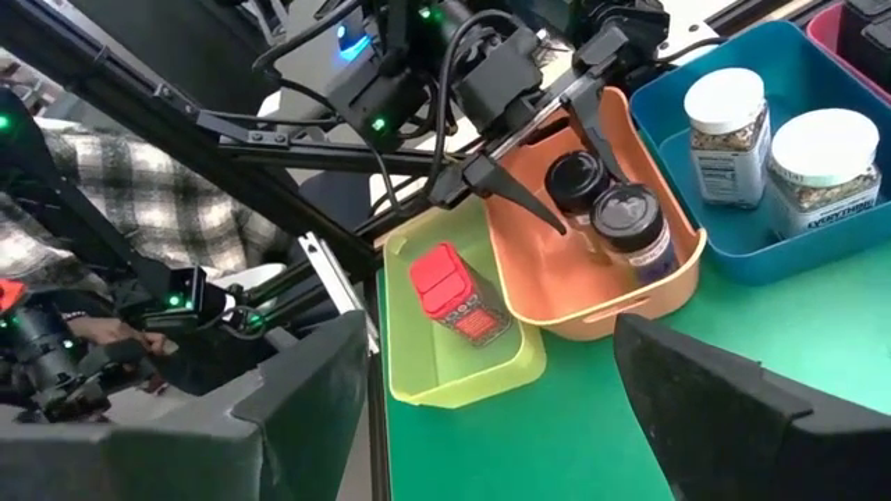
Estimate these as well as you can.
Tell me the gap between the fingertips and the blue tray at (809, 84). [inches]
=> 15.4 in
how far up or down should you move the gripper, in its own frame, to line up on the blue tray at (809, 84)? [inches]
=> Up 2.3 in
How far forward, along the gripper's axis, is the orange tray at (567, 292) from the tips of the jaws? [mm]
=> 275 mm
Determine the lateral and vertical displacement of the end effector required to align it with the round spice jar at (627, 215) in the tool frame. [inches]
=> Right 4.1 in; down 0.9 in
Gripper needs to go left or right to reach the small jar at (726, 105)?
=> Right
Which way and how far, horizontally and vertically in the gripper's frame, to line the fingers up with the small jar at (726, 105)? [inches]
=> Right 6.6 in; up 1.7 in
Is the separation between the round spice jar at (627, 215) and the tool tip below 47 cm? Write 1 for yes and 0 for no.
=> 1
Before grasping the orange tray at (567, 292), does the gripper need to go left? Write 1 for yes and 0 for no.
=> 0
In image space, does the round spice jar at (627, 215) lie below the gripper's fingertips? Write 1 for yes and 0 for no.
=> 0
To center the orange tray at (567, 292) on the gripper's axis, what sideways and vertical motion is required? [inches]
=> Right 3.7 in; down 4.8 in
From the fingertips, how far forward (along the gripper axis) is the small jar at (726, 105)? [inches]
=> 8.4 in
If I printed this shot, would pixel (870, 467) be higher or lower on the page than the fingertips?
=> Lower
